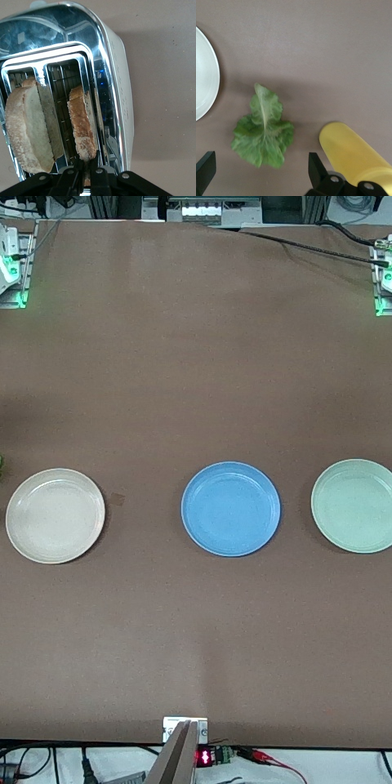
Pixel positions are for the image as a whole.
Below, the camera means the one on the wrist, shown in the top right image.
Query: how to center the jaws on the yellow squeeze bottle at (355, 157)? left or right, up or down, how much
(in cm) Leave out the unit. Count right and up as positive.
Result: (11.7, -2.2)
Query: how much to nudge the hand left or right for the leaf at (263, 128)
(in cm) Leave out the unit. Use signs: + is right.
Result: -0.8
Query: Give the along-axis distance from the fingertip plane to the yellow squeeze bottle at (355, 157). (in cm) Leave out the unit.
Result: 3.8
